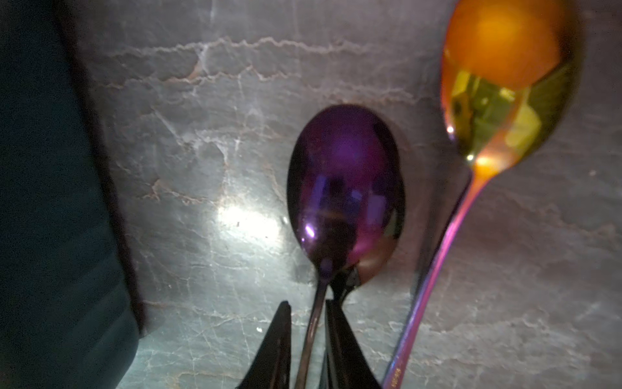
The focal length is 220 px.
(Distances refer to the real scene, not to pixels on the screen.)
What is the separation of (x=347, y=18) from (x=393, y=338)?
0.14 m

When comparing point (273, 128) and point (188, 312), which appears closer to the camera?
point (273, 128)

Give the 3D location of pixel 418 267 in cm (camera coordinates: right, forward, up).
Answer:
(5.1, 9.9, -3.3)

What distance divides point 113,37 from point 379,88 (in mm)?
99

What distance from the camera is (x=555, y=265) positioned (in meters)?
0.09

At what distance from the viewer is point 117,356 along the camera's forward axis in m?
0.11

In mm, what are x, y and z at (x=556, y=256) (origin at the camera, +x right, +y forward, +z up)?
(104, 91, -26)

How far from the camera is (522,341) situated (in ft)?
0.35

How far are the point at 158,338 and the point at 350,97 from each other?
0.17 meters

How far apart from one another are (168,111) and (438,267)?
0.13 metres

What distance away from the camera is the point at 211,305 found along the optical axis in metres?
0.12

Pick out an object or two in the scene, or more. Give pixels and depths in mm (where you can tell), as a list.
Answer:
- dark purple spoon (343, 182)
- gold-and-pink spoon (504, 84): 64 mm

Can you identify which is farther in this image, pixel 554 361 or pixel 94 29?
pixel 554 361

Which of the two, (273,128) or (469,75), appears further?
(273,128)

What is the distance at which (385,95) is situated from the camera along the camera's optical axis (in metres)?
0.08

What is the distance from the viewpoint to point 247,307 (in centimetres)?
11.8

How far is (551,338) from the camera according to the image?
10.4cm

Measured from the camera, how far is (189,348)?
0.13 metres
